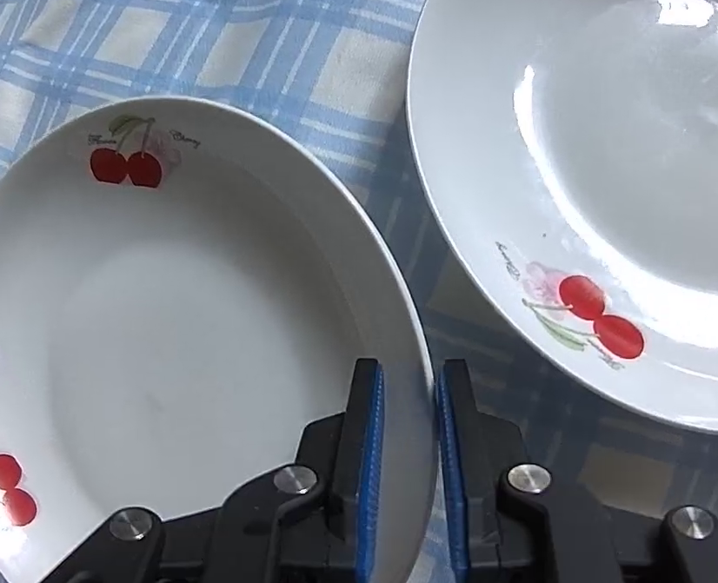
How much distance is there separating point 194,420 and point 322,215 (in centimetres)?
7.7

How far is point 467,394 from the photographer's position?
102mm

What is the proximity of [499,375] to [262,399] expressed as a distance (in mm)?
68

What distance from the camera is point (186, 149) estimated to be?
6.16 inches

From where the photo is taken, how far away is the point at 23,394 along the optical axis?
17.1 cm

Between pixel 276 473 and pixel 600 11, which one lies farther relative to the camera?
pixel 600 11

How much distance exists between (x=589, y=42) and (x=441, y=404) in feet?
0.417

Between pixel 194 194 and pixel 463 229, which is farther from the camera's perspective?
pixel 194 194

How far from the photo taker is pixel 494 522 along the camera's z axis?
0.073 meters

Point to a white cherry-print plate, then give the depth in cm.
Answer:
(168, 321), 16.7 cm

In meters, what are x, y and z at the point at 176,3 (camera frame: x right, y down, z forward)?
(-0.080, -0.119, 0.194)

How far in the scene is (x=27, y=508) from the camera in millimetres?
159

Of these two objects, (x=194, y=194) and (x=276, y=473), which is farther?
(x=194, y=194)

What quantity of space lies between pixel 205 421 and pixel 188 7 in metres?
0.162

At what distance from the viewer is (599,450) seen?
0.132 meters

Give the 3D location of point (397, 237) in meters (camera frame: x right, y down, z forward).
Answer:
(0.011, -0.016, 0.157)

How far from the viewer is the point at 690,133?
0.136 metres

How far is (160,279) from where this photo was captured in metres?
0.169
